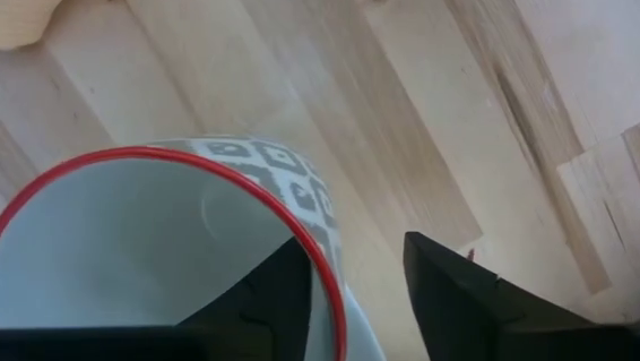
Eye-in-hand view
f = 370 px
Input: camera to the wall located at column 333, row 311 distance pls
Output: 88 mm
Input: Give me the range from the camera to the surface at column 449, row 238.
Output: 179 mm
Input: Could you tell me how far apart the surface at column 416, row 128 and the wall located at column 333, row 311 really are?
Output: 107 mm
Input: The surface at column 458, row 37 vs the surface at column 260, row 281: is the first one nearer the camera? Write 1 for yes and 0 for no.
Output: 0
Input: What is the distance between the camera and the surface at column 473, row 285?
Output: 71 mm
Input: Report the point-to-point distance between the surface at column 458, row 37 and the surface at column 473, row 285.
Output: 127 mm
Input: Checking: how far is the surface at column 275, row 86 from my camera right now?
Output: 170 mm
